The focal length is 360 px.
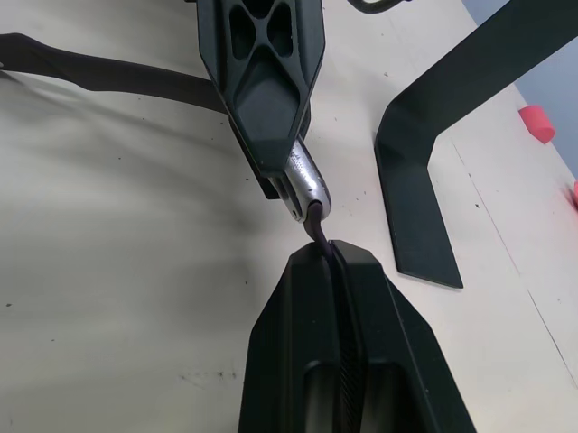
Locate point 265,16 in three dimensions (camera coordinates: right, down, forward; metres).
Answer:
(-0.005, -0.043, 0.075)

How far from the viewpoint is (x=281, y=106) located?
0.079 metres

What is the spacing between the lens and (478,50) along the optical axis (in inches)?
7.70

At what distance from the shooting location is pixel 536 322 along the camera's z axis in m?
0.249

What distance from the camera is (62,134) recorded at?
11.4 cm

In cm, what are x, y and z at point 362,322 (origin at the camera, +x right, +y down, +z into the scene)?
(1.3, 1.9, 6.3)

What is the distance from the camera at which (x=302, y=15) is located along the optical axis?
0.076 meters

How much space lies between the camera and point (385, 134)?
239 millimetres

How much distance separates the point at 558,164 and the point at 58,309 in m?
0.671

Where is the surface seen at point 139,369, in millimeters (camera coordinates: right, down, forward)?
(-40, 41, 96)

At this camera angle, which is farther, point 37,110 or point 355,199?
point 355,199

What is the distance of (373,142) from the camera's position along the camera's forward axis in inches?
9.30

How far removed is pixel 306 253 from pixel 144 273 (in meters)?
0.053

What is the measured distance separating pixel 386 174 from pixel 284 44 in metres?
0.154

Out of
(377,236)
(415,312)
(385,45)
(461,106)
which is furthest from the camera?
(385,45)

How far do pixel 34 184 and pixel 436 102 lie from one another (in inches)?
8.71

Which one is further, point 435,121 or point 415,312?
point 435,121

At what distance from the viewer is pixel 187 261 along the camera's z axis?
11.8 centimetres

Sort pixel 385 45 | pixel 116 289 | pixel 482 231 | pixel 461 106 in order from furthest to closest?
1. pixel 385 45
2. pixel 482 231
3. pixel 461 106
4. pixel 116 289

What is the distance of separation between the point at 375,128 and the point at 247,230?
0.488 feet

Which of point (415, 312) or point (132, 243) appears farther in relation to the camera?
point (132, 243)

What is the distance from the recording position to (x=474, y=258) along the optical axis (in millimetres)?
242
